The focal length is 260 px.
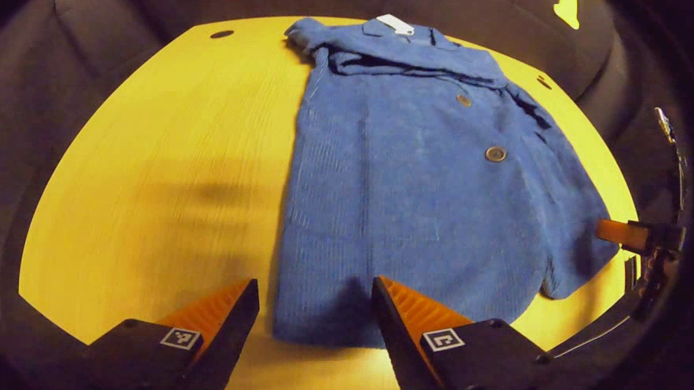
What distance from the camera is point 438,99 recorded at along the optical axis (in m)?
0.283

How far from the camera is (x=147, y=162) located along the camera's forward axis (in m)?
0.186

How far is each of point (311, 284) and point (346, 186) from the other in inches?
3.51

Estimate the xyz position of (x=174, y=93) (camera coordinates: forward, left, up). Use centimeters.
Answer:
(24.7, 22.1, 15.5)

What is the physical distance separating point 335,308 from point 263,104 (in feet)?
0.755

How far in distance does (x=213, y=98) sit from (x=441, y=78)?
30.8 cm

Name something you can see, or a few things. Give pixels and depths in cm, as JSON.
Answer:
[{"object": "white tag", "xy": [395, 23], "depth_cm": 40.9}, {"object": "yellow wooden table", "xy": [158, 176], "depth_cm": 18.0}, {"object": "blue jacket", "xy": [417, 176], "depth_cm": 21.4}]

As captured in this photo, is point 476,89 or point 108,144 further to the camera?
point 476,89

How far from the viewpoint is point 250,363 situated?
0.118 m

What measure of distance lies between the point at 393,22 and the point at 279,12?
0.922 ft

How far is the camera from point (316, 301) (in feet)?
0.468

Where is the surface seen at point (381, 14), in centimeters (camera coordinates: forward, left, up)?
(47.3, -11.0, 51.4)

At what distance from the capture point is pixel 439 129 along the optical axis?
9.96 inches

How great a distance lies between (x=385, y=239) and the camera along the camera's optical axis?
0.579 ft

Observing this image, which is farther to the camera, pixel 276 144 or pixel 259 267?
pixel 276 144

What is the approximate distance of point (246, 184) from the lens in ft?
0.614

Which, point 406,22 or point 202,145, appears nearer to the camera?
point 202,145

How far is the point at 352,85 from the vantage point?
275mm
